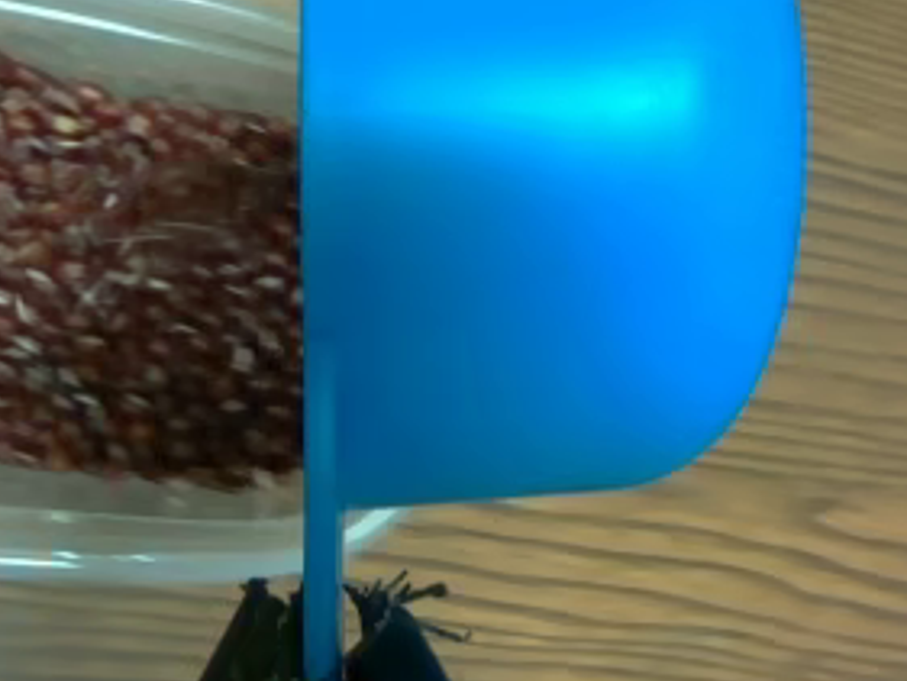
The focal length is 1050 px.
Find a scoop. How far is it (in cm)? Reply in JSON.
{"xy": [550, 117], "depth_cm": 8.5}
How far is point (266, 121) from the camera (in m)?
0.243
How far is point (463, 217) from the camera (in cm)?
8.5
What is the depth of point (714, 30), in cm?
8.8
